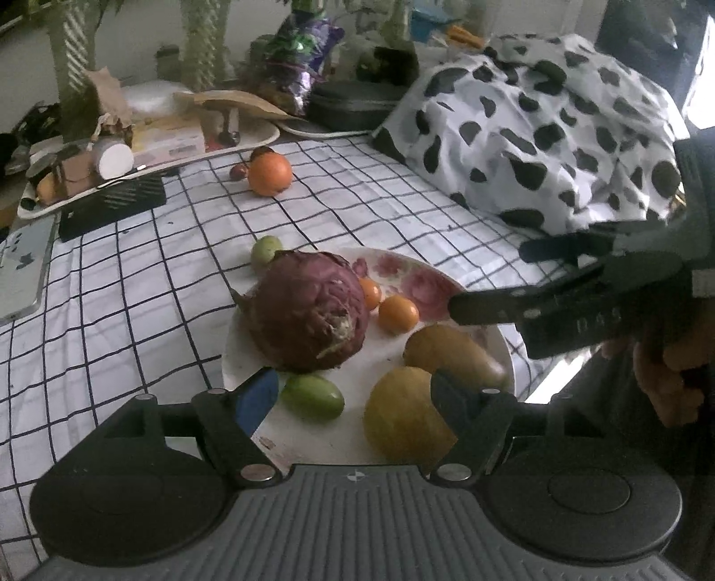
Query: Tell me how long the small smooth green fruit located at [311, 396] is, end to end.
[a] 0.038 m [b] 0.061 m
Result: [a]
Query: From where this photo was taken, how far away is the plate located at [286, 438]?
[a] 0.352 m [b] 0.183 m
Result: [b]
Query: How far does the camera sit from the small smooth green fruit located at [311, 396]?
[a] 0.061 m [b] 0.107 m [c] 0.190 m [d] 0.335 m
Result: [c]
